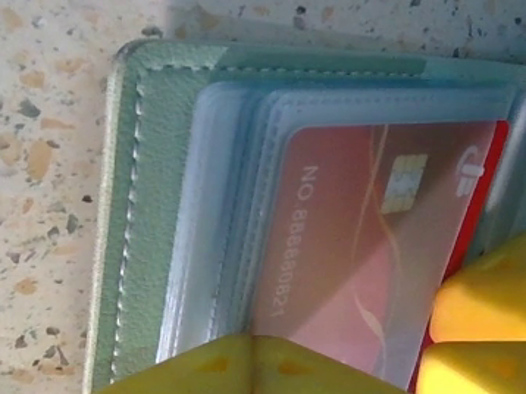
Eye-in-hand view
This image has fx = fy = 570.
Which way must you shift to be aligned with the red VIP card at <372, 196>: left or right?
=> Horizontally, the red VIP card at <372, 196> is offset from the gripper to the right.
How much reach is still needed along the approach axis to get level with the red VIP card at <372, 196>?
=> The approach-axis offset between the TCP and the red VIP card at <372, 196> is 15 mm.
